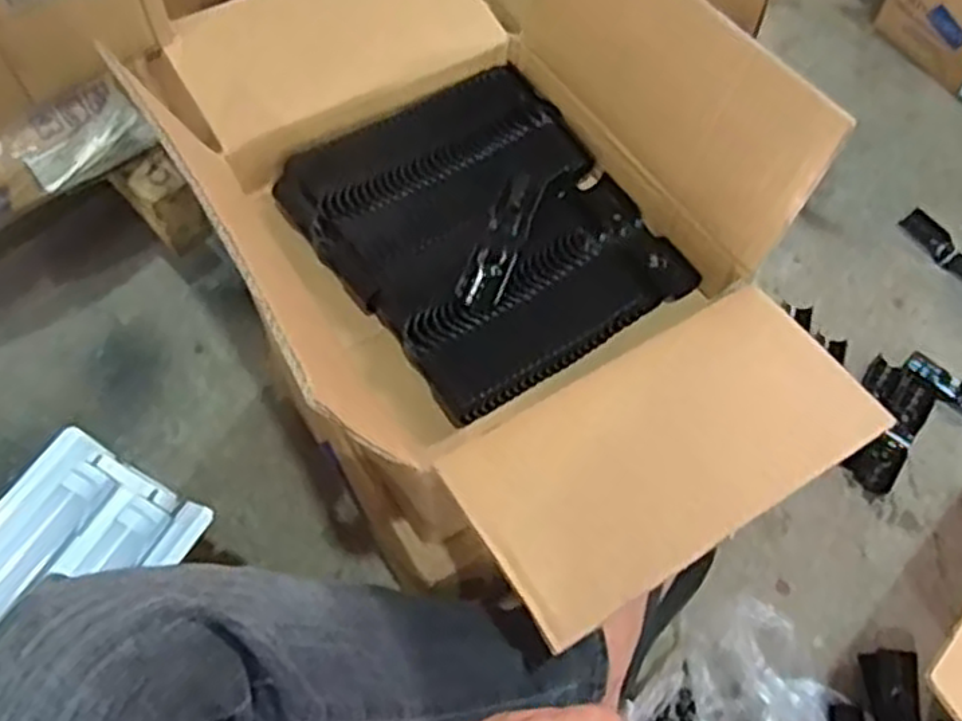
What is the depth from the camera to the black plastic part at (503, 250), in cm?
66.5
